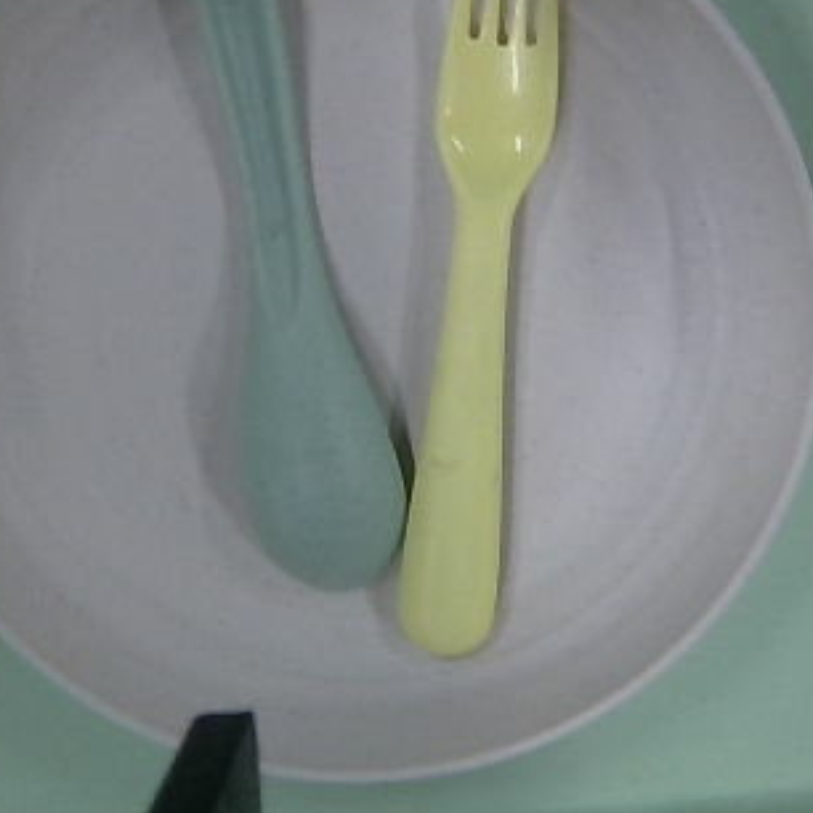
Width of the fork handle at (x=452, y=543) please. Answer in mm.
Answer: 17 millimeters
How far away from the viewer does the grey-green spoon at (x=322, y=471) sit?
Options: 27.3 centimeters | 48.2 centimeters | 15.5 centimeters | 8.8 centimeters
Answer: 27.3 centimeters
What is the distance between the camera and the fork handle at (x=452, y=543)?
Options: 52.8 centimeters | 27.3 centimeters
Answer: 27.3 centimeters
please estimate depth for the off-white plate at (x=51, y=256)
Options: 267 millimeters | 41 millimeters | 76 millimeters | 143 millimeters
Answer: 267 millimeters
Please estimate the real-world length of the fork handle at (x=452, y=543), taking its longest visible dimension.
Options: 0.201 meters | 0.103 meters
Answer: 0.103 meters
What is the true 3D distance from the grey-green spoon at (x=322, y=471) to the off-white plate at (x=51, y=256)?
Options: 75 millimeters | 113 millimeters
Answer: 75 millimeters
